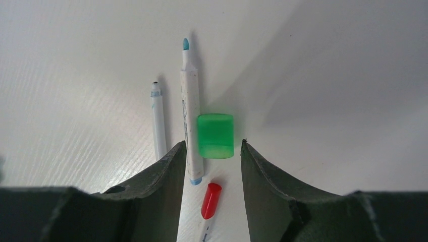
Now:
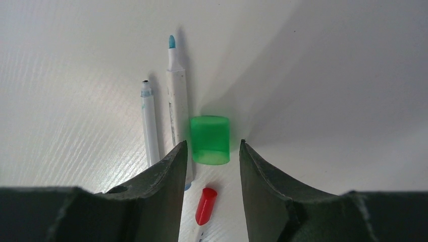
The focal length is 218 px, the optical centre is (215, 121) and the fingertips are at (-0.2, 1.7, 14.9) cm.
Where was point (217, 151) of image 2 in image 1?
[222, 145]
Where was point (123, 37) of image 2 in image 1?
[136, 42]
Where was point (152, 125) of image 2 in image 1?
[161, 123]
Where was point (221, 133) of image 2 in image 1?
[226, 129]
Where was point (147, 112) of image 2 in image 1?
[156, 111]
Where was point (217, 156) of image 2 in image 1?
[222, 150]
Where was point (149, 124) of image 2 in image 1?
[158, 123]
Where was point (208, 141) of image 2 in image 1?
[213, 137]
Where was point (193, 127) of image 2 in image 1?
[199, 124]
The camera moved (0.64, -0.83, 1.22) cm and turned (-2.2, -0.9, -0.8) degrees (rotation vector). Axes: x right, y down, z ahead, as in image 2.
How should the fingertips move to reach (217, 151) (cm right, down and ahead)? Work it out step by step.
Match in image 1: (222, 145)
Lens distortion: small
Without the rotation = (222, 145) rotated by (2.2, 0.9, 0.8) degrees = (225, 137)
Disparity in y = 137 − 151 = -14 px
Pixels from centre = 137 − 121 = 16 px
Depth = (focal length × move down − pixels from centre × move ahead) / disparity = (218 × (-0.83) − 16 × 1.22) / (-14) = (-180.94 − 19.52) / (-14) = -200.46 / (-14) = 14.3 cm
Right of the camera = (x − centre x) × depth / focal length = (217 − 215) × 14.3 / 218 = 0.1 cm
Down from the camera = (y − centre y) × depth / focal length = (151 − 121) × 14.3 / 218 = 2.0 cm
From the fingertips = (right, down, depth) − fingertips = (0.1, 2.0, 14.3) − (-0.2, 1.7, 14.9) = (0.3, 0.3, -0.6) cm
Between the fingers? yes
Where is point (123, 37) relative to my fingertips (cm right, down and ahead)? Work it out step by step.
Match in image 1: (136, 42)
Lens distortion: small
Without the rotation = (136, 42) rotated by (2.2, 0.9, 0.8) degrees = (140, 32)
Disparity in x = 140 − 123 = 17 px
Pixels from centre = 140 − 215 = -75 px
Depth = (focal length × move right − pixels from centre × move ahead) / disparity = (218 × 0.64 − (-75) × 1.22) / 17 = (139.52 − (-91.5)) / 17 = 231.02 / 17 = 13.6 cm
Right of the camera = (x − centre x) × depth / focal length = (123 − 215) × 13.6 / 218 = -5.7 cm
Down from the camera = (y − centre y) × depth / focal length = (37 − 121) × 13.6 / 218 = -5.2 cm
From the fingertips = (right, down, depth) − fingertips = (-5.7, -5.2, 13.6) − (-0.2, 1.7, 14.9) = (-5.5, -6.9, -1.3) cm
Between the fingers? no
